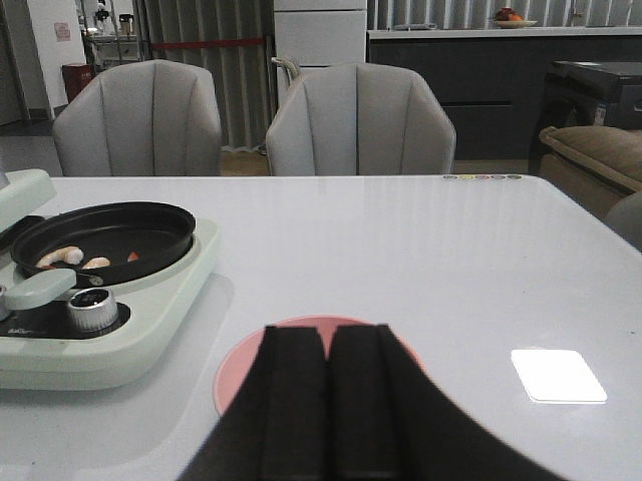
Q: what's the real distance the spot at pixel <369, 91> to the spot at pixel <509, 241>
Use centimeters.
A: 70.7 cm
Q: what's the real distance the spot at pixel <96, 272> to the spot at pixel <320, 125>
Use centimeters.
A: 89.4 cm
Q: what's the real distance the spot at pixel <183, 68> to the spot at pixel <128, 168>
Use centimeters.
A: 28.1 cm
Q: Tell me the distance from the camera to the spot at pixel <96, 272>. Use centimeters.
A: 42.3 cm
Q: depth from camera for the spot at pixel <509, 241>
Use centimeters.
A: 63.3 cm
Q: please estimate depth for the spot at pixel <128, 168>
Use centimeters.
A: 122.9 cm
